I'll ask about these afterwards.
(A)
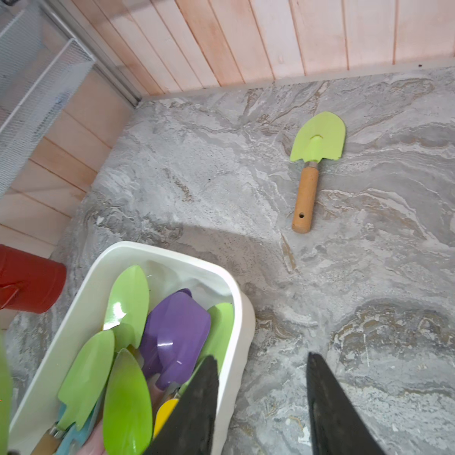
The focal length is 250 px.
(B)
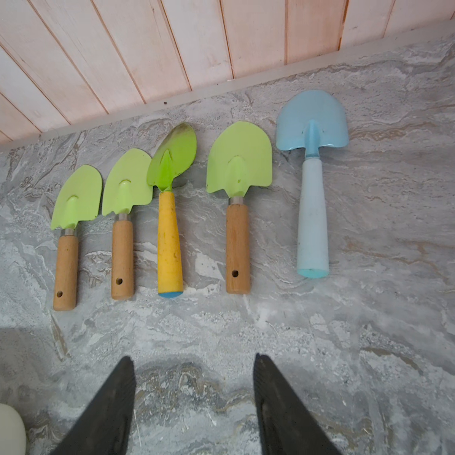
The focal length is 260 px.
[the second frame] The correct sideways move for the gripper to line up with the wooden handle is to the left.
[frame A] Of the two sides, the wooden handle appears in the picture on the right.
